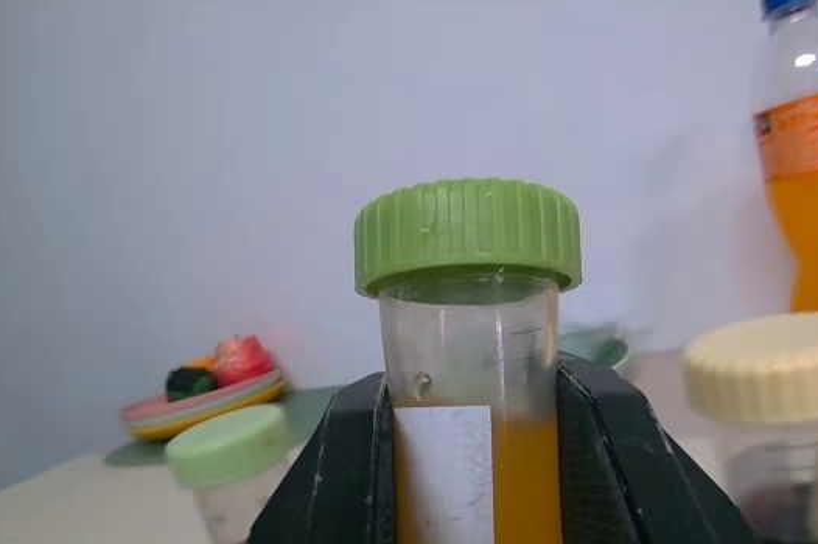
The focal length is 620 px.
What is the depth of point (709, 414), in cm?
12.8
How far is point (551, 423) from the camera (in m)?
0.087
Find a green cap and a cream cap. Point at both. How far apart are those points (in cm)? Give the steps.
Green cap: pixel (473, 221), depth: about 7.8 cm
Cream cap: pixel (798, 366), depth: about 11.0 cm
Difference across the image: about 6.5 cm
Depth difference = 11.0 - 7.8 = 3.2 cm
Total distance = sqrt(difference across the image^2 + depth difference^2) = sqrt(6.5^2 + 3.2^2) = 7.2 cm
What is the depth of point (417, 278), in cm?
8.3
